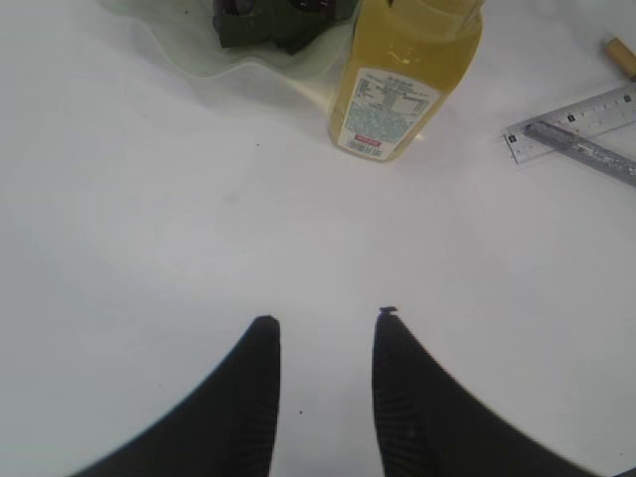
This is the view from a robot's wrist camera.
Seen from the wrist camera, the ruler at pixel x=603, y=113 is offset from the fingertips by 217 millimetres to the right.
Right now, the bottle is 158 millimetres from the gripper tips.
In the tool frame, the up-or-down offset from the tool line to the ruler at pixel x=603, y=113 is 14 millimetres up.
In the gripper's forward direction, the gap from the tips to the ruler at pixel x=603, y=113 measures 287 millimetres.
